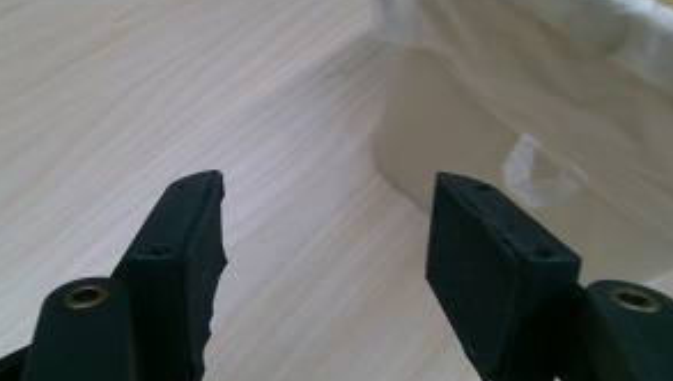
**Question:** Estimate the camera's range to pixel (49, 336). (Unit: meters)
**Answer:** 0.060 meters

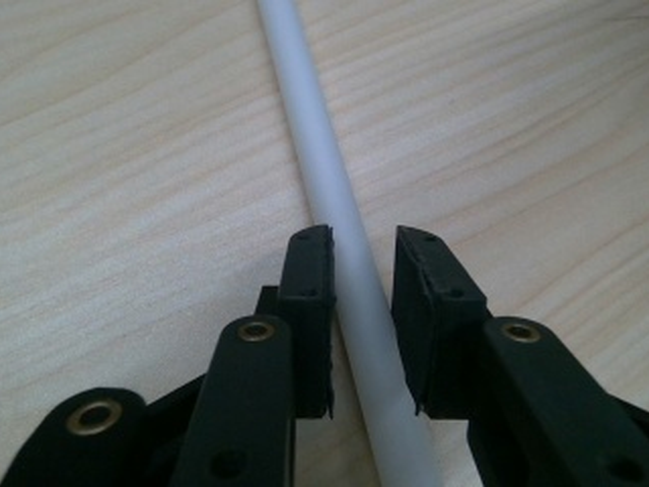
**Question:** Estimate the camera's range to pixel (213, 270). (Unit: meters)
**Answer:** 0.114 meters

